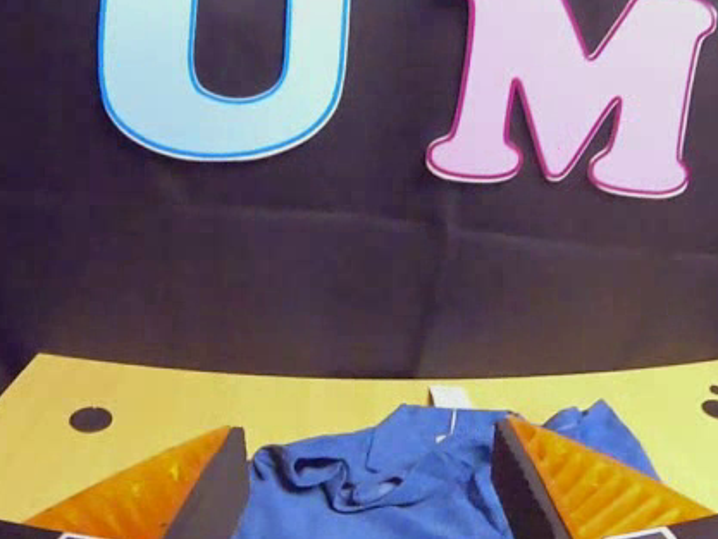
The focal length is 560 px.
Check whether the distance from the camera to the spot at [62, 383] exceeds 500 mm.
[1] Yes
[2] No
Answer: [1]
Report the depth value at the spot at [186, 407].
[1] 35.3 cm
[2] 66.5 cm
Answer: [2]
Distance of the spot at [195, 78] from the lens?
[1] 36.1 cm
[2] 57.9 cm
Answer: [2]
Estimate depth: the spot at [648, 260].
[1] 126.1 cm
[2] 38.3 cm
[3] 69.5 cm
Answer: [3]
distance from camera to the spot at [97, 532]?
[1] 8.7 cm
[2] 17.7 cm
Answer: [1]
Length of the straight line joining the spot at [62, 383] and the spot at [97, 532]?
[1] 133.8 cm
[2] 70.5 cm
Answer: [2]
